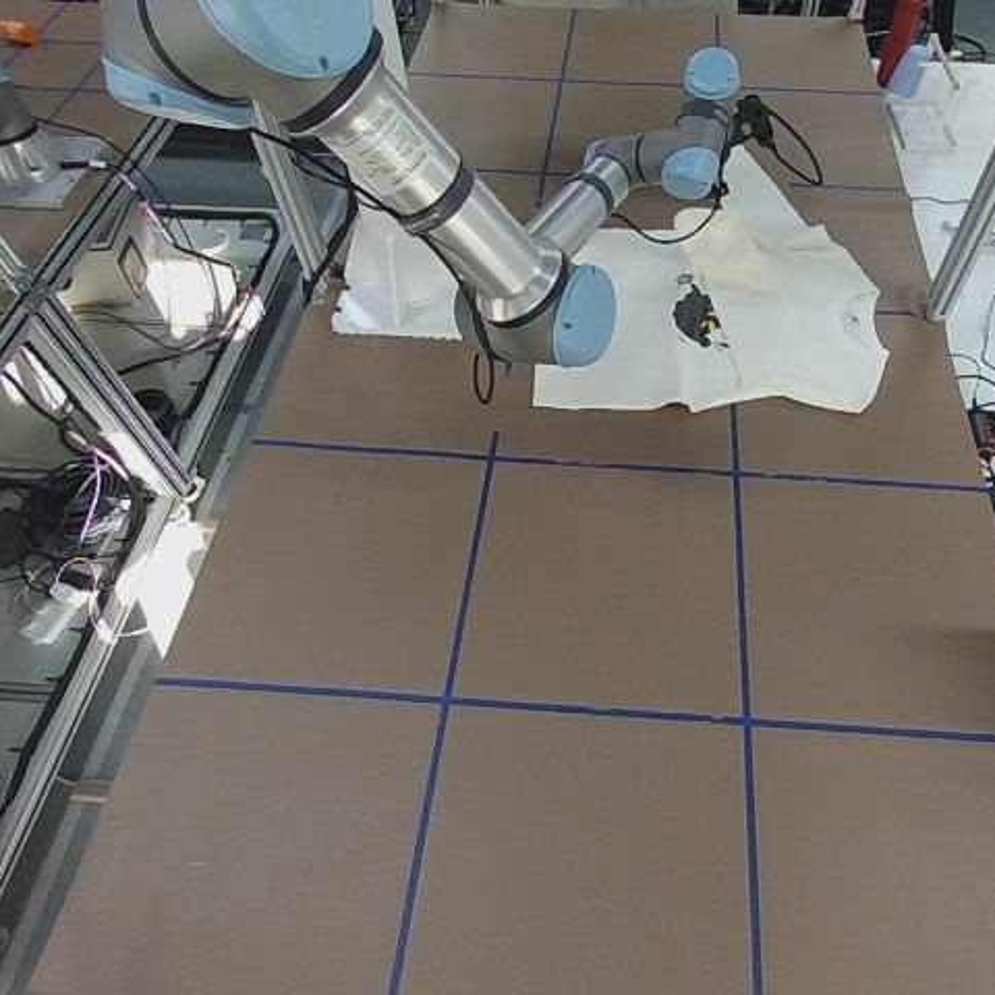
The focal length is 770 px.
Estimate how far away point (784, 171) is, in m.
1.733
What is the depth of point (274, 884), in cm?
89.6
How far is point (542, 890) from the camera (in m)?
0.892
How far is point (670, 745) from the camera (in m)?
0.988
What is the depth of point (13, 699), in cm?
175.5
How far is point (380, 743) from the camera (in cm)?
98.7
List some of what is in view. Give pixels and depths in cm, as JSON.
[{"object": "small relay circuit board", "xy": [989, 428], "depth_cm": 137.3}, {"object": "aluminium side frame", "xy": [96, 407], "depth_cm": 174.8}, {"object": "red cylinder bottle", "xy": [900, 34], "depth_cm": 200.5}, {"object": "clear acrylic rack", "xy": [921, 100], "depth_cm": 195.8}, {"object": "cable bundle under frame", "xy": [63, 535], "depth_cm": 195.6}]
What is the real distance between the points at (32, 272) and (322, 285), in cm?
62.5
